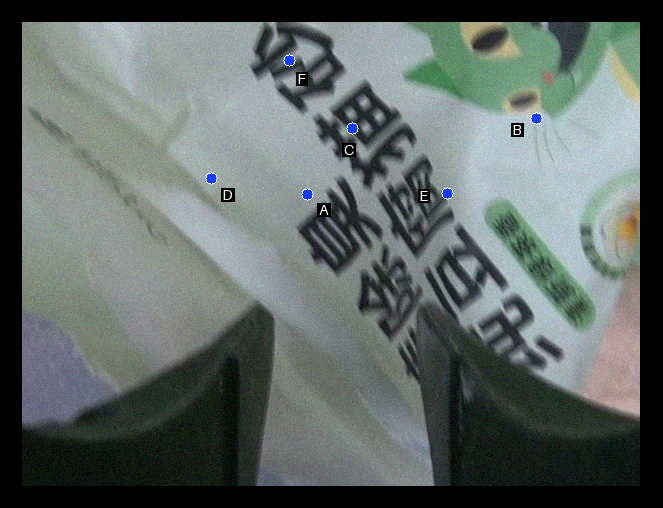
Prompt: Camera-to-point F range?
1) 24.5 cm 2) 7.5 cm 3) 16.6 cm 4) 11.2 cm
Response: 3)

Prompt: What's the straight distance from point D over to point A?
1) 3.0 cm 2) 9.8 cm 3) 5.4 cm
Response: 1)

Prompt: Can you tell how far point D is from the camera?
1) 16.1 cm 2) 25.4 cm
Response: 1)

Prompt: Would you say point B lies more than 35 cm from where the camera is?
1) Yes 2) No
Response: 2)

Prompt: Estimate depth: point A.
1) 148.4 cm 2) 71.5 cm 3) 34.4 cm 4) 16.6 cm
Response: 4)

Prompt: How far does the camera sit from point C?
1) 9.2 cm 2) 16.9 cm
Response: 2)

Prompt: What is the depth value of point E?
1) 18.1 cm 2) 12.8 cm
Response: 1)

